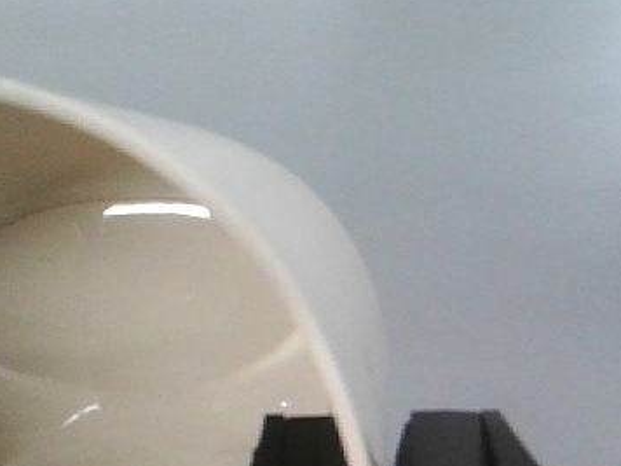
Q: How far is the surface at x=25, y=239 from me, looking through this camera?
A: approx. 6.6 in
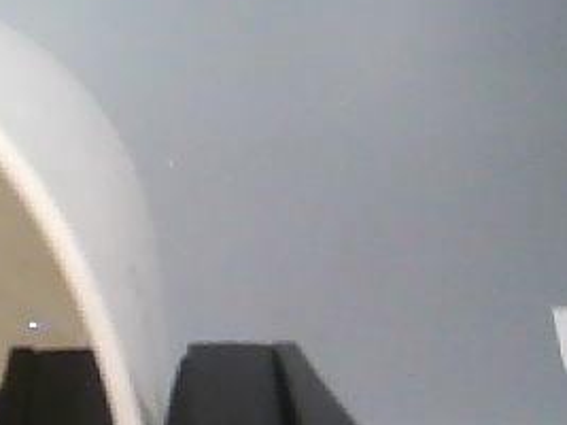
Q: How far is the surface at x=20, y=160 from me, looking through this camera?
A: approx. 3.8 in
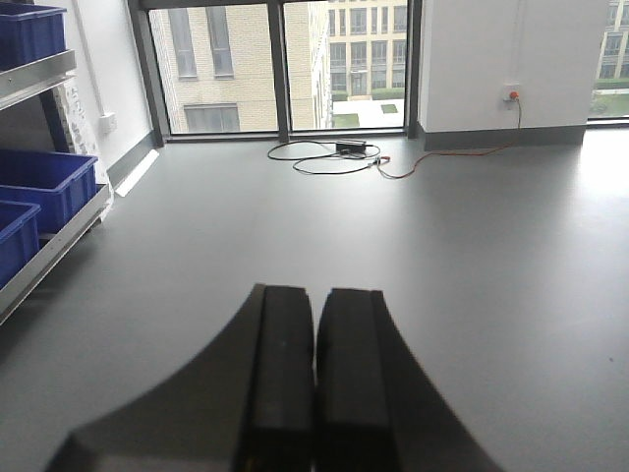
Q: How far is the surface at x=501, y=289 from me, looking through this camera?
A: approx. 61.1 in
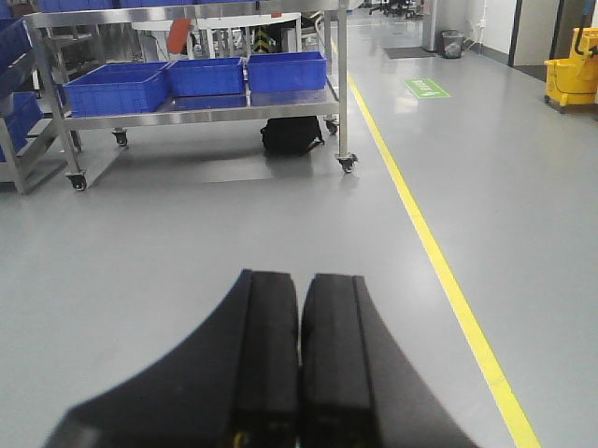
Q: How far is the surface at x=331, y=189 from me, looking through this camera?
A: approx. 90.6 in
